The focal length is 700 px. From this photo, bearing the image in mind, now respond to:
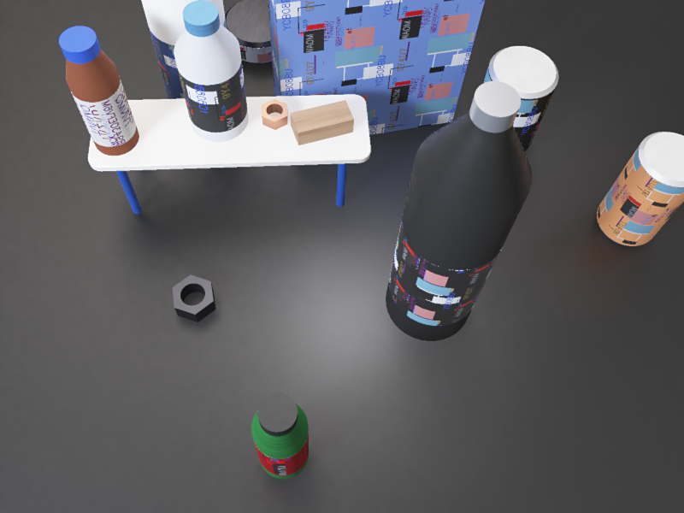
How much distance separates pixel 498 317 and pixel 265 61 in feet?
1.390

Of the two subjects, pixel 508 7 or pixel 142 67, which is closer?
pixel 142 67

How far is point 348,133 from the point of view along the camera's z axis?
707mm

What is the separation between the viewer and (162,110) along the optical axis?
71.2 centimetres

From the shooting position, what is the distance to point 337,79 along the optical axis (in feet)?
2.388

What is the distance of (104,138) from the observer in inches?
25.95

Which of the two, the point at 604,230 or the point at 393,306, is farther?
the point at 604,230

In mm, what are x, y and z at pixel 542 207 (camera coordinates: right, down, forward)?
(225, -55, 784)

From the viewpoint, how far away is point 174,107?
715mm

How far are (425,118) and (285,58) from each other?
20.7 cm

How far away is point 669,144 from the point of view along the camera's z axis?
2.226ft

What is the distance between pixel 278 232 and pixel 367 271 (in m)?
0.106

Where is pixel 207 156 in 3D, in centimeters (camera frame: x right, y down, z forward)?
(-13.2, -9.8, 68.7)

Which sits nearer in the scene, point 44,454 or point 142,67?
point 44,454

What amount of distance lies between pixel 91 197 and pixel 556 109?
556 millimetres

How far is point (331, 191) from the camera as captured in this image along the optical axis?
2.571 feet

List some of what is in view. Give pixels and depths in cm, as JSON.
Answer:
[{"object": "block", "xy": [321, 122], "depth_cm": 68.6}, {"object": "bottle", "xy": [98, 92], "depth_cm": 60.6}, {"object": "can", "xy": [645, 191], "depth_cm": 68.2}]

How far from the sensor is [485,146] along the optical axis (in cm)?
46.7
